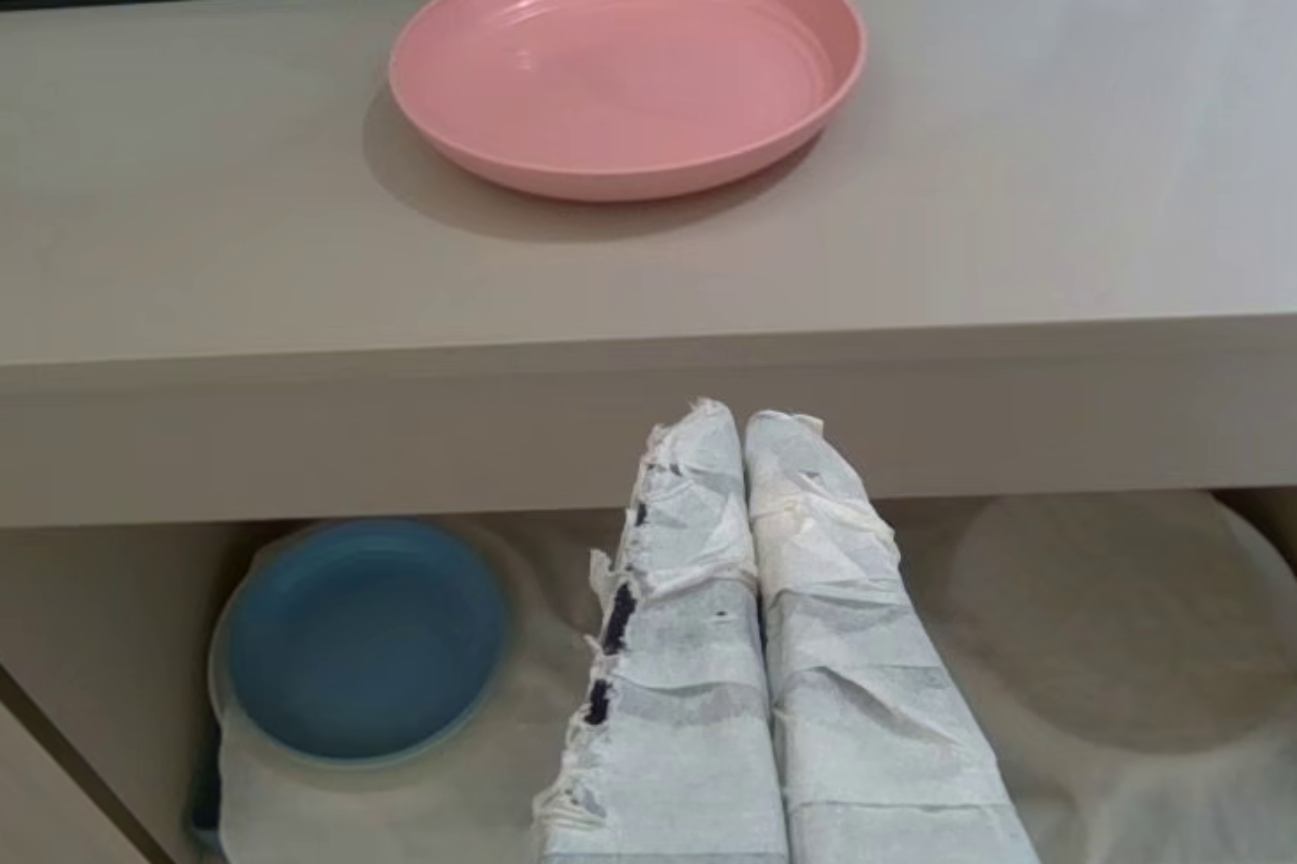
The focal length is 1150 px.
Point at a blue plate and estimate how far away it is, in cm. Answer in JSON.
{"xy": [372, 614], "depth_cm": 84.3}
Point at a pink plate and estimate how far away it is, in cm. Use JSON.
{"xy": [622, 67], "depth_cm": 51.5}
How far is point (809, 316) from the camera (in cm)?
40.3
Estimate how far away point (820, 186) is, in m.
0.456
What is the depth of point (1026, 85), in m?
0.498
